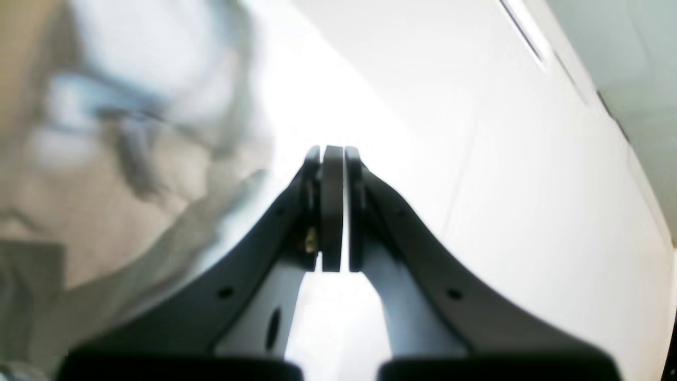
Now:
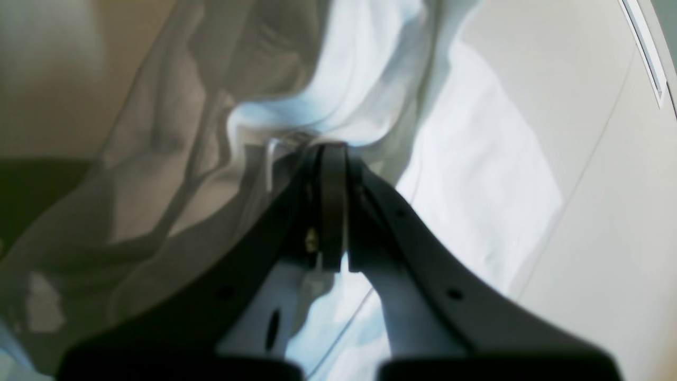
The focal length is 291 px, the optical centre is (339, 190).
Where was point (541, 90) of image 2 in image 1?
[417, 70]
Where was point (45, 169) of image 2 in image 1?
out of view
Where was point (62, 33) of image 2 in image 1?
out of view
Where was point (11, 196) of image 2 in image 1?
out of view
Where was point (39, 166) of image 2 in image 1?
out of view
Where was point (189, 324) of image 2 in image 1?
on the gripper
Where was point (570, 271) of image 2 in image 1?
[480, 224]
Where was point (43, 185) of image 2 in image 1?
out of view
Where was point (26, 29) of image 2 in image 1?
out of view
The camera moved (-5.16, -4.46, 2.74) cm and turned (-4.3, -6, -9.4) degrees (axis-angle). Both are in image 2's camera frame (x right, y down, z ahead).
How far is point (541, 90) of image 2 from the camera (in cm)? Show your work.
Same point in image 1: (417, 70)
Lens distortion: small
With the camera's turn undone = (417, 70) rotated by (4.3, 6, 9.4) degrees = (476, 57)
Parallax in x = 476 - 541 = -65 px
Pixels from centre = 476 - 339 = 137 px
Depth = (focal length × move right - pixels from centre × move ahead) / parallax = (291 × (-5.16) - 137 × 2.74) / (-65) = (-1501.56 - 375.38) / (-65) = -1876.94 / (-65) = 28.9 cm
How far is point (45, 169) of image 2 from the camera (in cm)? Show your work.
Same point in image 1: out of view, so can't triangulate
Depth ≈ 12.2 cm
